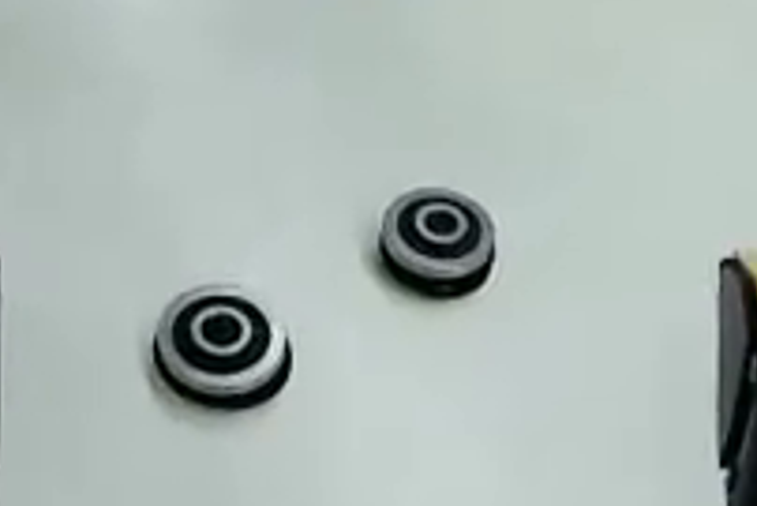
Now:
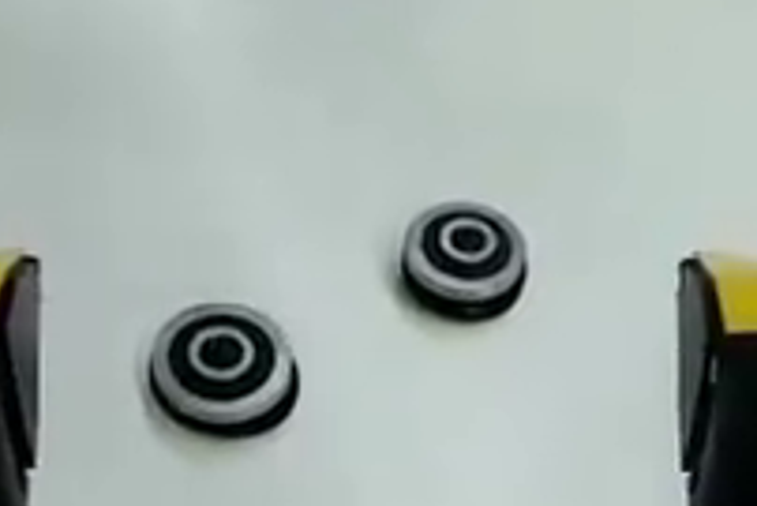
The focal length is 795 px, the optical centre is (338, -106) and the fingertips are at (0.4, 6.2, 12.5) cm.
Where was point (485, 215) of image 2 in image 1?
[456, 200]
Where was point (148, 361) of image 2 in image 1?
[152, 338]
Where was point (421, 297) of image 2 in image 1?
[399, 277]
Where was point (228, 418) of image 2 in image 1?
[227, 391]
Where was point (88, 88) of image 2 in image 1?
[71, 79]
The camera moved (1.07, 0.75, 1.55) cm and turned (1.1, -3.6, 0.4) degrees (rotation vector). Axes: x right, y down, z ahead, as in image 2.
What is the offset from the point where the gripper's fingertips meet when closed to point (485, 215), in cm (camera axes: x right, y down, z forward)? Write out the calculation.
In image 1: (456, 200)
Lens distortion: too large to triangulate
Depth by eye ≈ 25.4 cm
Right of the camera ≈ 5.1 cm
Down from the camera ≈ 11.0 cm
From the fingertips = (right, down, depth) - fingertips = (5.1, 11.0, 25.4) - (0.4, 6.2, 12.5) = (4.7, 4.8, 12.9) cm
Is that point where the fingertips would close? no
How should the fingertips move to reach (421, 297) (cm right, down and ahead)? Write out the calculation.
In image 1: (399, 277)
Lens distortion: too large to triangulate
Depth by eye ≈ 23.4 cm
Right of the camera ≈ 2.7 cm
Down from the camera ≈ 13.2 cm
From the fingertips = (right, down, depth) - fingertips = (2.7, 13.2, 23.4) - (0.4, 6.2, 12.5) = (2.3, 7.0, 10.9) cm
Is that point where the fingertips would close? no
